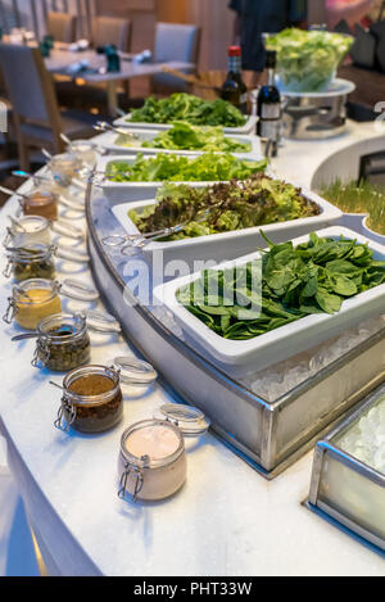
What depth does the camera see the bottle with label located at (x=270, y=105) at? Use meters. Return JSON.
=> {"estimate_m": 1.855}
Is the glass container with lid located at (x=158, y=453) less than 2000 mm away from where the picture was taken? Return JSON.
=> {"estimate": true}
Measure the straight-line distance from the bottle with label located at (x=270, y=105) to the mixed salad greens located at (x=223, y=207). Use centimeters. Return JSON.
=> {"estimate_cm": 63.3}
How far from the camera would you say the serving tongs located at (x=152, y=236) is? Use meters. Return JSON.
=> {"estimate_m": 1.240}
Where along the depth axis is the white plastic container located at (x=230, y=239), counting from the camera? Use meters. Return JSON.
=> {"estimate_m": 1.239}
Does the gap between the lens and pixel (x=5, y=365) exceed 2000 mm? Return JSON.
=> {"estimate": false}
